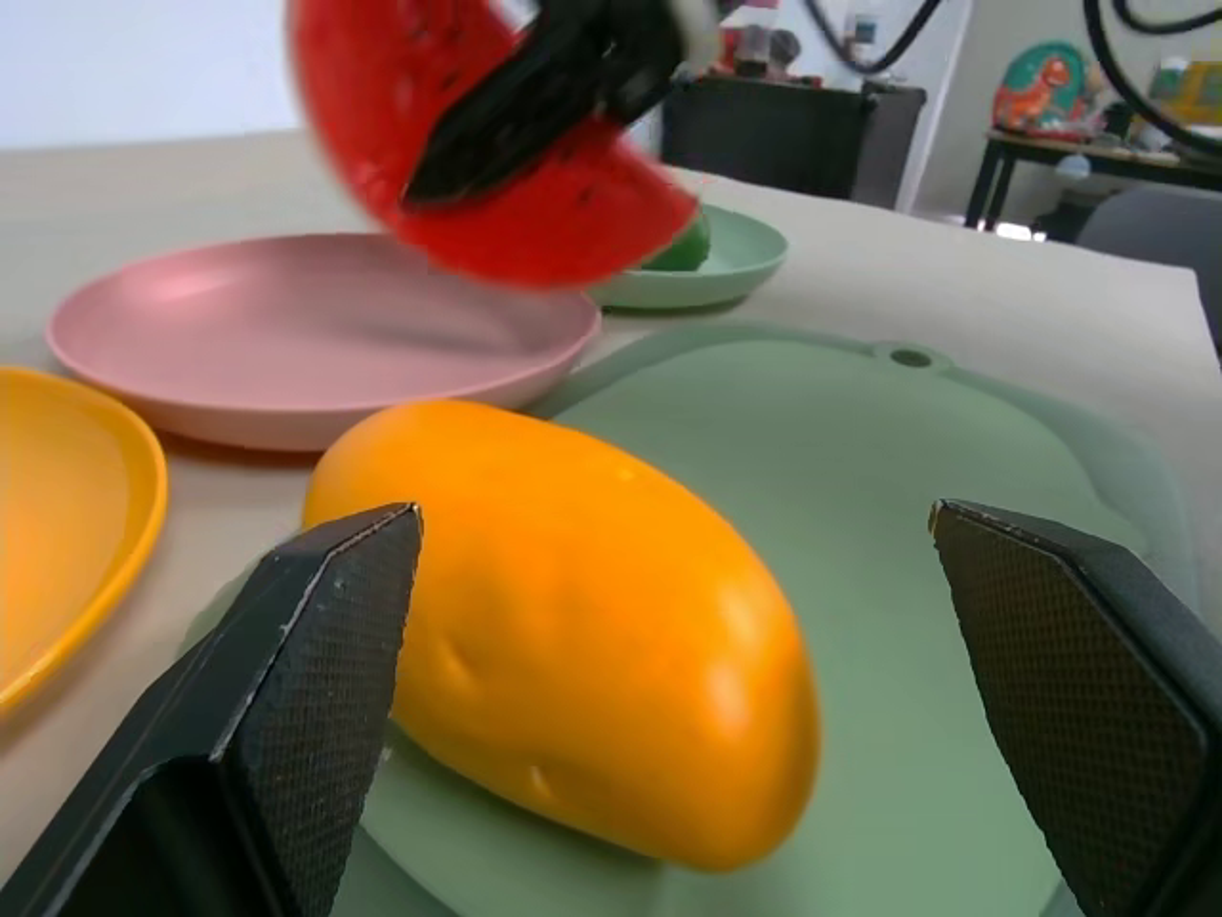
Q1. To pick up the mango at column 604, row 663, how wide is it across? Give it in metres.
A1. Approximately 0.061 m

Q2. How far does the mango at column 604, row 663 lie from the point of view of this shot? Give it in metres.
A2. Approximately 0.105 m

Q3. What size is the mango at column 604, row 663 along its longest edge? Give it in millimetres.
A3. Approximately 101 mm

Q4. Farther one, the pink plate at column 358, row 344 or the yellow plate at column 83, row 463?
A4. The pink plate

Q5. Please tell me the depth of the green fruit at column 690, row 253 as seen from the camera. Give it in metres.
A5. Approximately 0.399 m

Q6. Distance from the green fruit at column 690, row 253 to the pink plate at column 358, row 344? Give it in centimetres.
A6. Approximately 18.3 cm

